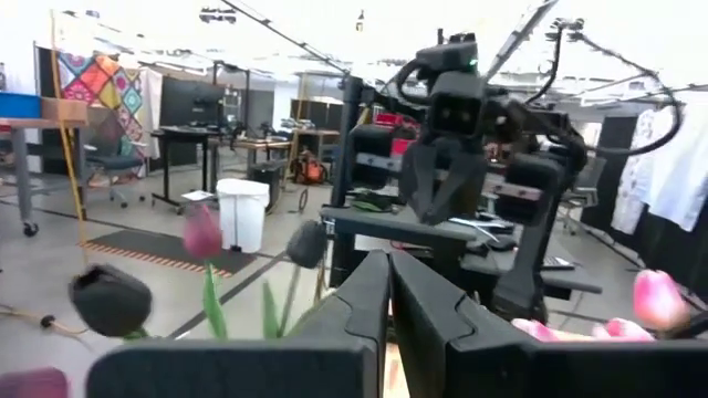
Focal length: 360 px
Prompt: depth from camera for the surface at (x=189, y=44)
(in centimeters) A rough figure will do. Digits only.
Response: 481

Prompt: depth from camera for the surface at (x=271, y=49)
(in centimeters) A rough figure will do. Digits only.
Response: 504

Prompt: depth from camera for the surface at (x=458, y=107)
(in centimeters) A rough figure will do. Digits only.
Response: 30

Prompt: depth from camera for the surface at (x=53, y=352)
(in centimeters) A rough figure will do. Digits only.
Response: 176

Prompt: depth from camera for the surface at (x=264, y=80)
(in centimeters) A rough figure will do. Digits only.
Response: 529

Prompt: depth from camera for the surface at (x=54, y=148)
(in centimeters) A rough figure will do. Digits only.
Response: 367

